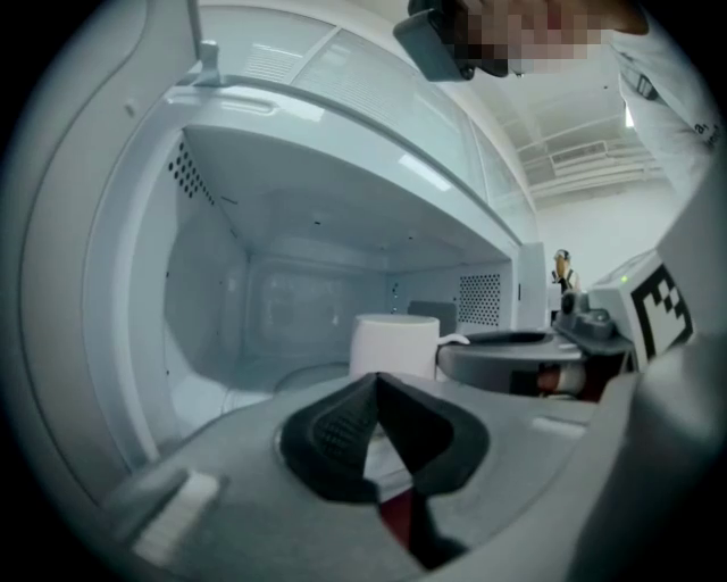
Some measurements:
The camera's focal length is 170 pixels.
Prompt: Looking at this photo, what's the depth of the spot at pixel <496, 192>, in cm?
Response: about 108.8 centimeters

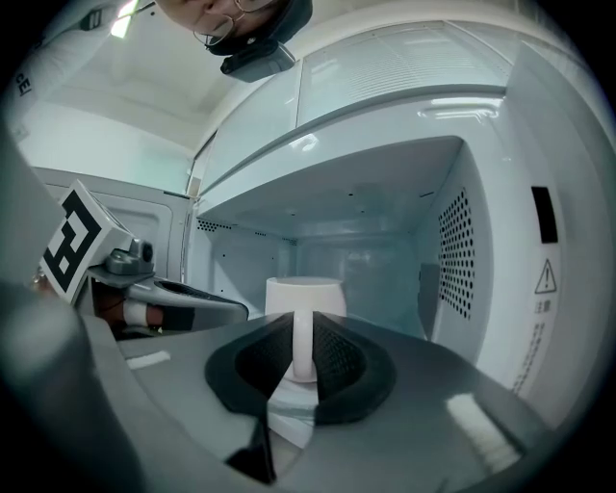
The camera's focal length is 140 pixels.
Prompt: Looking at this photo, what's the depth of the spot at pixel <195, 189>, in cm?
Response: about 170.6 centimeters

